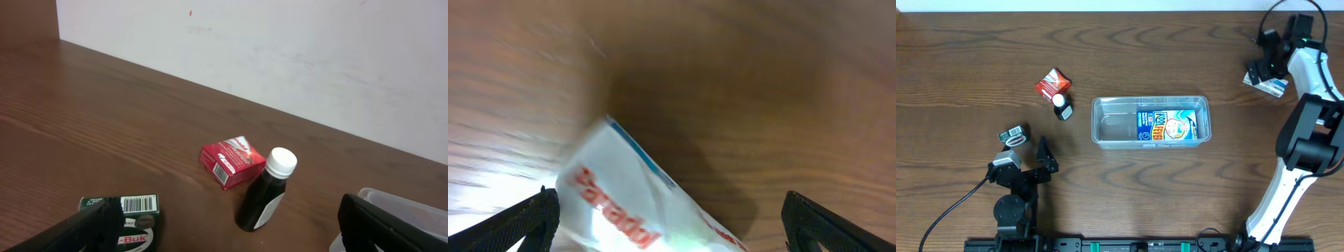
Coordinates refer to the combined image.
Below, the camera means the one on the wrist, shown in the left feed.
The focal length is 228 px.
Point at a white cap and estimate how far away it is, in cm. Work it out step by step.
Pixel: (281, 162)
Endpoints: (274, 176), (288, 149)
Apparent size = sqrt((288 - 274)^2 + (176 - 149)^2) = 30 px
Actual size: about 3.3 cm
Distance from the camera = focal length * actual size / apparent size = 228 * 3.3 / 30 = 25.1 cm
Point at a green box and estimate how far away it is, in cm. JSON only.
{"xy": [133, 217], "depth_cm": 20.1}
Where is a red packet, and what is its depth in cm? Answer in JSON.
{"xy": [231, 161], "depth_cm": 33.2}
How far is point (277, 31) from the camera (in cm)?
54.3
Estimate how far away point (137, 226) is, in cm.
20.7
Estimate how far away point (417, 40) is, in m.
0.495
